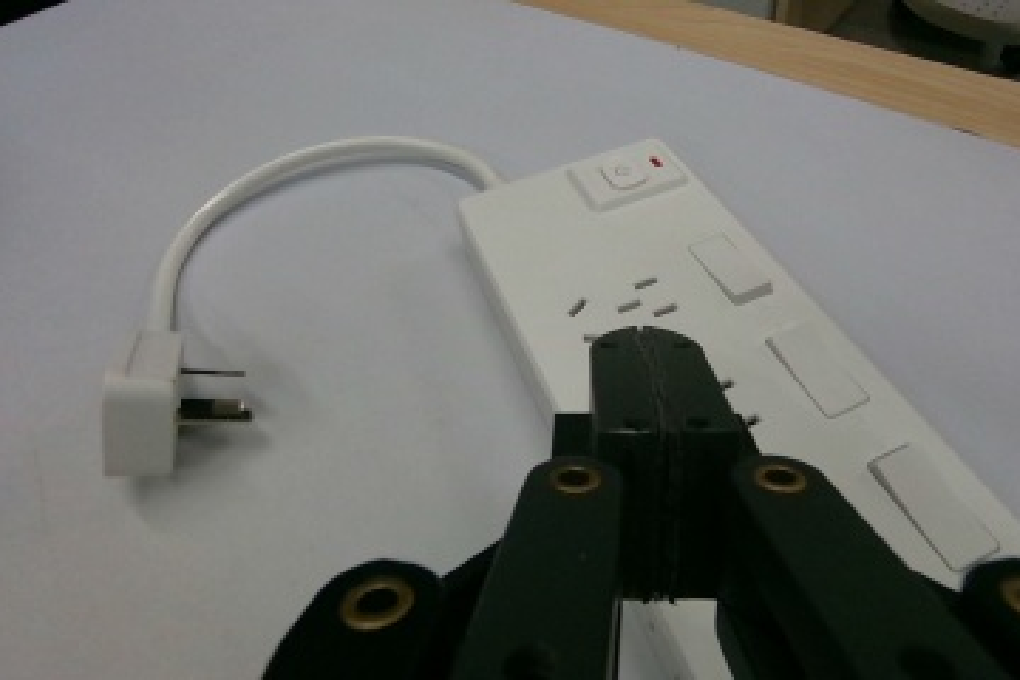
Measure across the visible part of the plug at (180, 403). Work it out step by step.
True span ≈ 4.0 cm
Endpoints: (103, 403), (242, 403)
Span in pixels = 242 - 103 = 139 px
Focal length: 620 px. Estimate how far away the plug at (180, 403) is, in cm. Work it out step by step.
Depth = focal length · true span / span in pixels = 620 · 4.0 / 139 = 17.8 cm
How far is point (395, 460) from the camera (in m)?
0.190
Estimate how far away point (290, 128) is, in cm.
31.2
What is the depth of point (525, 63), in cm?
33.8
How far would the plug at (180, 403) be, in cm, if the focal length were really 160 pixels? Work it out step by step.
Depth = focal length · true span / span in pixels = 160 · 4.0 / 139 = 4.6 cm
